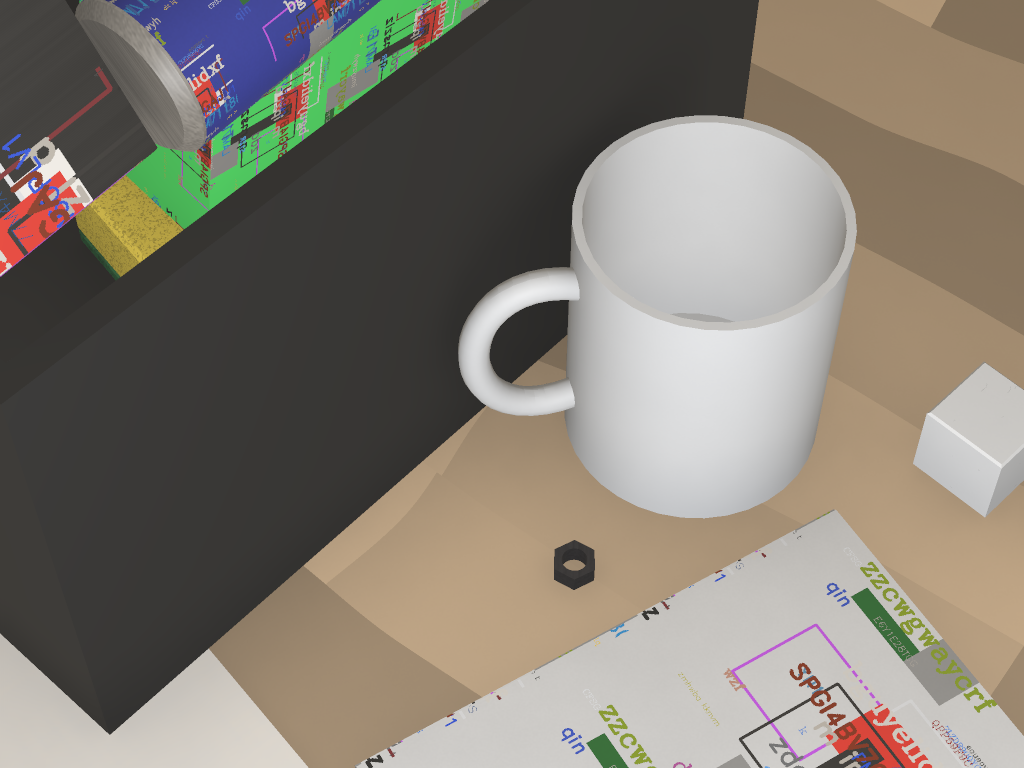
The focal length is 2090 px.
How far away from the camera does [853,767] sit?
61.5cm

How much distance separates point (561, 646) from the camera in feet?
2.146

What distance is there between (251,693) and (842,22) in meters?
0.362

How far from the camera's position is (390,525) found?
2.233 feet

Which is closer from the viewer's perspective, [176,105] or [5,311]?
[176,105]

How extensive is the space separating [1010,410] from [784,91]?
183 millimetres

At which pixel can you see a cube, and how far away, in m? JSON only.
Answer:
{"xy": [976, 440], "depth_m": 0.665}

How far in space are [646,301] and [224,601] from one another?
0.597ft

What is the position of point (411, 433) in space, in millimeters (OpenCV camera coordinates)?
(-32, 16, 674)

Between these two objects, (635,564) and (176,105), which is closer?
(176,105)

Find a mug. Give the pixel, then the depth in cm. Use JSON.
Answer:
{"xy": [700, 258], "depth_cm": 70.4}

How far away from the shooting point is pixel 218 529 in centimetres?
61.2

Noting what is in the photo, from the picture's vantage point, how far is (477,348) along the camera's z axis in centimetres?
64.4

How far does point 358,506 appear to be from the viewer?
2.213ft

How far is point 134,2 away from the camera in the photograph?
22.93 inches

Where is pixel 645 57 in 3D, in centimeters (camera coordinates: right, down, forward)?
(4.1, -10.1, 65.0)

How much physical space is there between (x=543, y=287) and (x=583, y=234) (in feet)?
0.067

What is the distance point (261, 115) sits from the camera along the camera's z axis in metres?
0.662

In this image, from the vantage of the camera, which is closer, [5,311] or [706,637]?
[706,637]
